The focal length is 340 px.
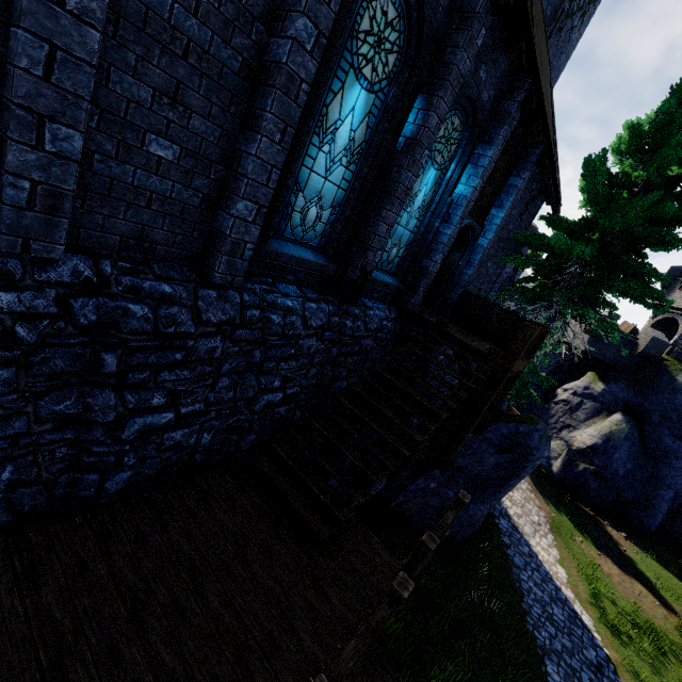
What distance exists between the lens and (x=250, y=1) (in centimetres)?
352

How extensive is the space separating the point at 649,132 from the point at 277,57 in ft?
42.7

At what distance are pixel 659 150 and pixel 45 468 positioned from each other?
52.5ft

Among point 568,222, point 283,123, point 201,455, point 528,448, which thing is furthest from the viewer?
point 568,222

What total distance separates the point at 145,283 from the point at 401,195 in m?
4.64

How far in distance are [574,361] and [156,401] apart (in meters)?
32.3

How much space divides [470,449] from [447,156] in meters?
8.69

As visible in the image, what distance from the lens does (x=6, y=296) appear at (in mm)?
2949

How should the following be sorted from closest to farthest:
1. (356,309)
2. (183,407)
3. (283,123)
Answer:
1. (283,123)
2. (183,407)
3. (356,309)

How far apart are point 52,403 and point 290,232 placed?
12.5 ft

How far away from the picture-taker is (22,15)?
231 centimetres

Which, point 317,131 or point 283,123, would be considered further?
point 317,131

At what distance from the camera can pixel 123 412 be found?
13.3 feet

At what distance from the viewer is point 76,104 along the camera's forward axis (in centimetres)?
269

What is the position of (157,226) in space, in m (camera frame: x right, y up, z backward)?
(-2.15, 1.34, -3.99)

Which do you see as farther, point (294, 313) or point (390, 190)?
point (390, 190)

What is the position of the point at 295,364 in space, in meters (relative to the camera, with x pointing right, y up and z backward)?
(-0.83, -0.44, -6.23)

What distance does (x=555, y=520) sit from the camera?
18406mm

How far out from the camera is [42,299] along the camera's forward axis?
10.3 feet

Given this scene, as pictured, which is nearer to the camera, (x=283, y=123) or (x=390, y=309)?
(x=283, y=123)

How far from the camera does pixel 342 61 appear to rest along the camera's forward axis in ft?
15.3

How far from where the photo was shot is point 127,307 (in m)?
3.68

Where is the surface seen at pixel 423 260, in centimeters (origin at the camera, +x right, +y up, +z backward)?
(219, 213, -904)
